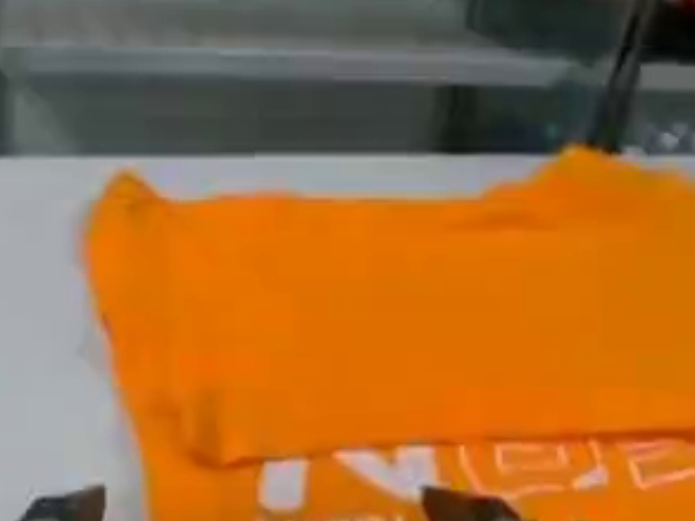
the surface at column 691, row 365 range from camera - 388 millimetres
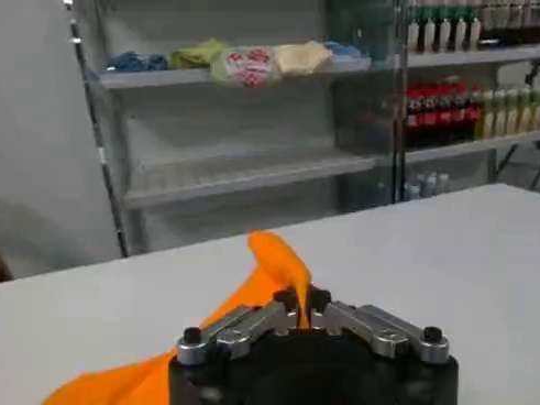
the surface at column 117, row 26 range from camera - 1366 millimetres
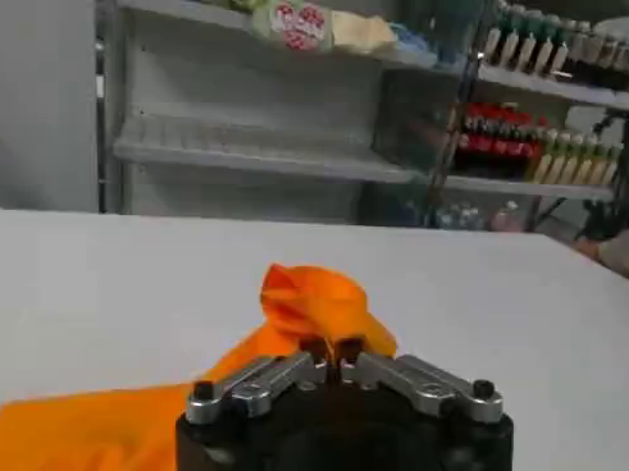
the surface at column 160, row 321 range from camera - 373 millimetres
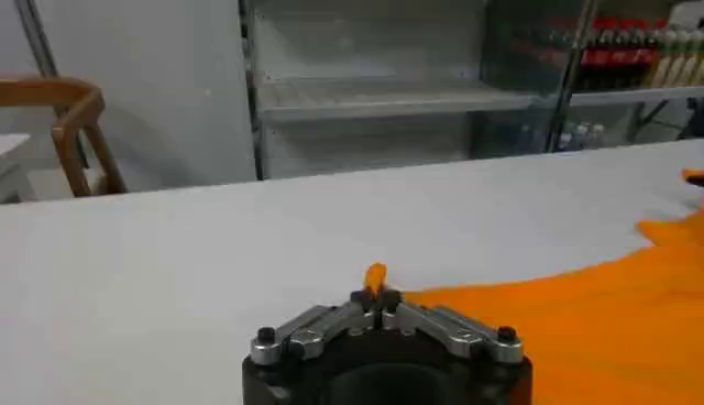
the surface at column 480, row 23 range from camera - 1426 millimetres
